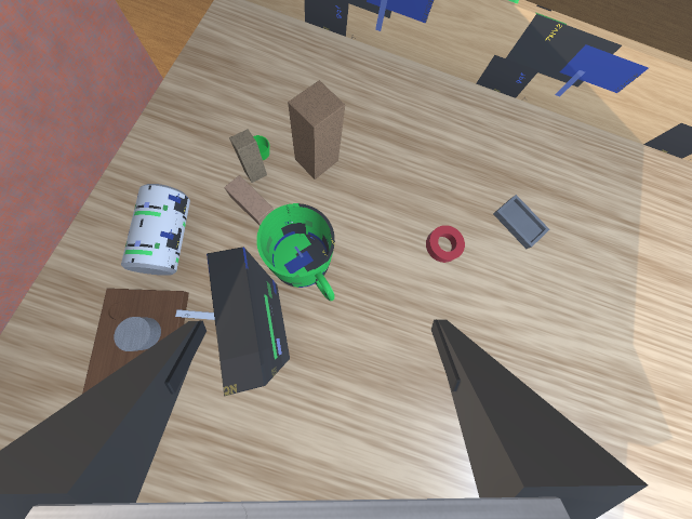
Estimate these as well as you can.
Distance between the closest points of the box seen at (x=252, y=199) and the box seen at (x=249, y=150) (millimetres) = 11 mm
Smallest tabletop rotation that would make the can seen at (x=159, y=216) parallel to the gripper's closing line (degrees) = 87 degrees
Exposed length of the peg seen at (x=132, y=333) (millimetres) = 27 mm
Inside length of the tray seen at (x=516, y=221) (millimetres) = 75 mm
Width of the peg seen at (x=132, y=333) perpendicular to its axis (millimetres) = 44 mm
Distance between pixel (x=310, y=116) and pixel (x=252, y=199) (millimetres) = 155 mm
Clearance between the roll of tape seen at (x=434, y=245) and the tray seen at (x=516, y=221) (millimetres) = 88 mm
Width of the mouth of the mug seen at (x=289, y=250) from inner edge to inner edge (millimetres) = 90 mm
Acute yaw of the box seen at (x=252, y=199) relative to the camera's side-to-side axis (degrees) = 44 degrees
